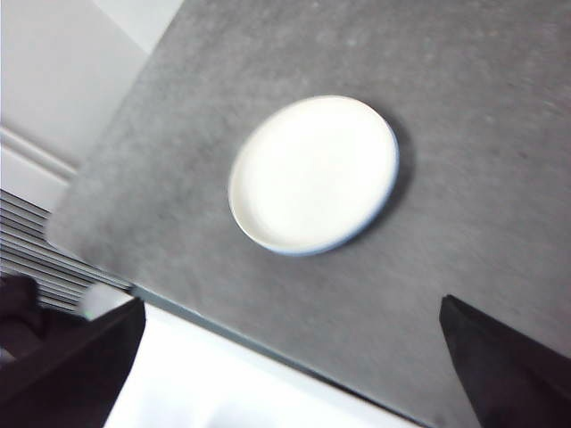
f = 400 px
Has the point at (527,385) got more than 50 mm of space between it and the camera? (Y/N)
Y

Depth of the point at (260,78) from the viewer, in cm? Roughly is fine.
about 63 cm

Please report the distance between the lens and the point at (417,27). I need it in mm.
about 506 mm

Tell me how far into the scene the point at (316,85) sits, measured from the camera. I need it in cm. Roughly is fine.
about 56 cm

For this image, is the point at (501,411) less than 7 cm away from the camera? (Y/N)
N

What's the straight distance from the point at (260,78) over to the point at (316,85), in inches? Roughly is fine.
about 4 in

